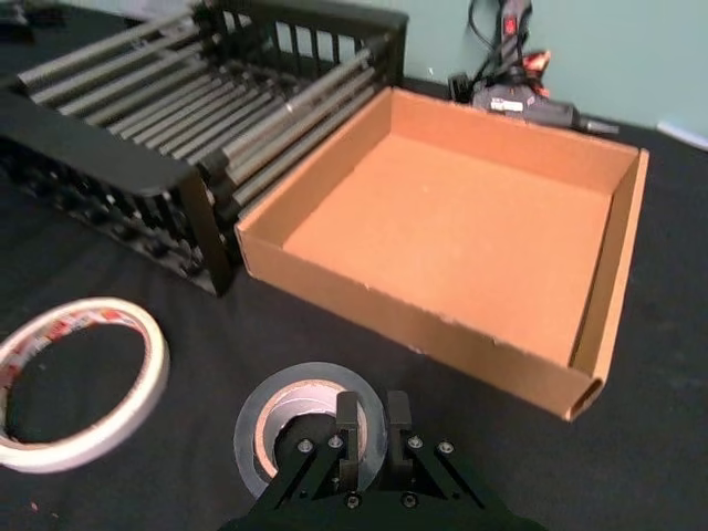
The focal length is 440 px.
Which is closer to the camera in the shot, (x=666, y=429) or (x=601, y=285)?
(x=666, y=429)

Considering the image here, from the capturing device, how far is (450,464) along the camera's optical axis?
149 millimetres

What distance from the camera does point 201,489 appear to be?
19.2cm

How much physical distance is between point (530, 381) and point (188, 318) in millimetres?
190

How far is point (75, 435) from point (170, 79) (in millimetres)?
337

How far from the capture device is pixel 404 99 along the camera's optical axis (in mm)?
361

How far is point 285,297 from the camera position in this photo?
0.872 ft

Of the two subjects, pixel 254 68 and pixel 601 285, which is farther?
pixel 254 68

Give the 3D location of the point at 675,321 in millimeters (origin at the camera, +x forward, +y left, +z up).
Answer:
(250, -184, -29)

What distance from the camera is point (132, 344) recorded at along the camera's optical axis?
243 mm

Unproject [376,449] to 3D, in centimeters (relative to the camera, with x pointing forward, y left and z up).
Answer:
(17.8, -0.8, -7.3)

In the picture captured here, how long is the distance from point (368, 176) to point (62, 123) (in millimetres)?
203

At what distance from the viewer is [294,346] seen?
24.2 cm

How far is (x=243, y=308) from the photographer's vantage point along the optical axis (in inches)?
10.27

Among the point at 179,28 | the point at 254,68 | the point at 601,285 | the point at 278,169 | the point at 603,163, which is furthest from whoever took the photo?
the point at 254,68

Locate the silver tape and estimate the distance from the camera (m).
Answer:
(297, 426), 0.207 m

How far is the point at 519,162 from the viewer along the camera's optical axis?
346 mm

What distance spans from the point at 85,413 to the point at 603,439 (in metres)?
0.254
